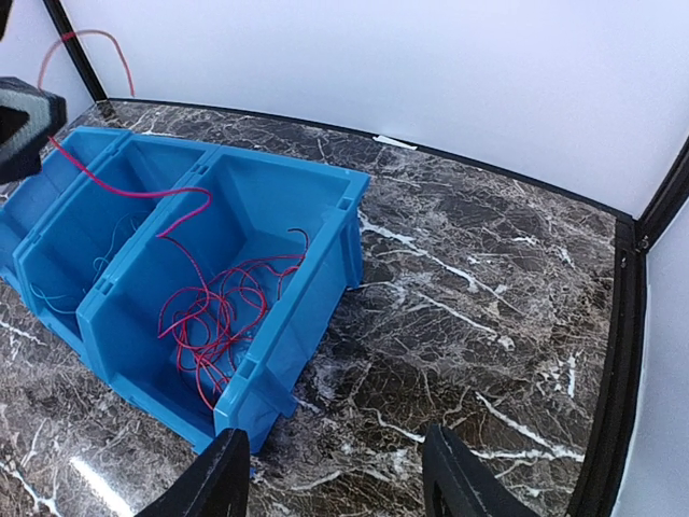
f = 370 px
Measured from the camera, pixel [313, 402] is 295mm away.
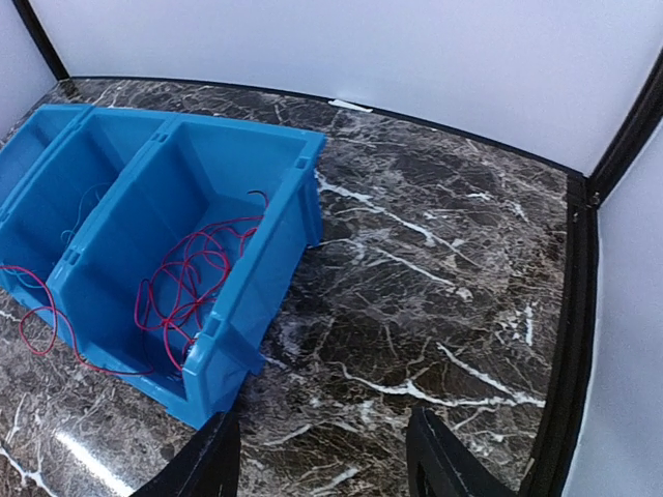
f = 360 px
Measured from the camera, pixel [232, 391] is 267mm away.
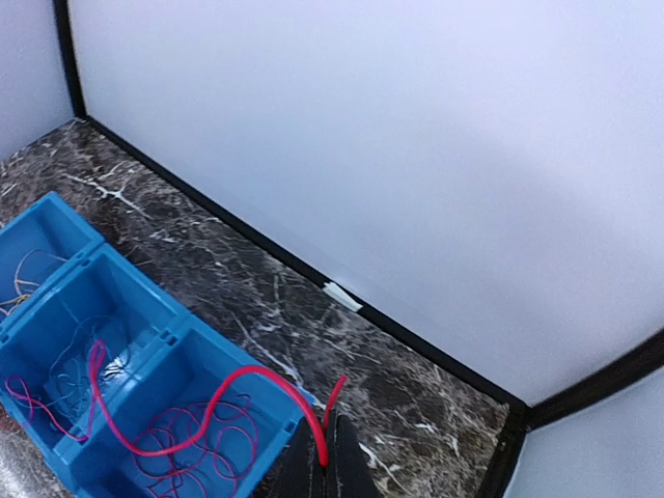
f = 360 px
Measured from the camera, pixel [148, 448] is 335mm away.
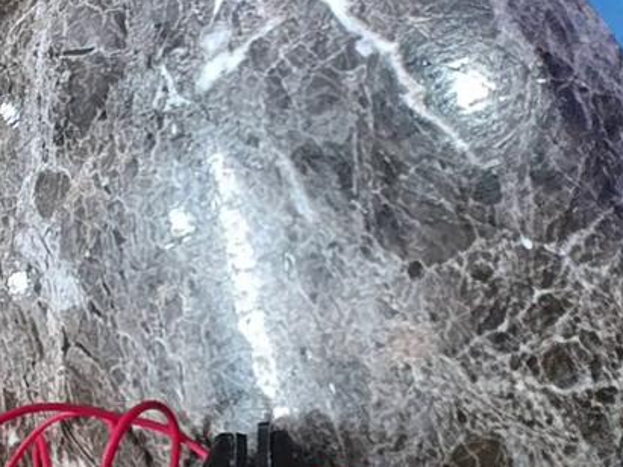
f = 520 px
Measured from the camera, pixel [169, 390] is 113mm away.
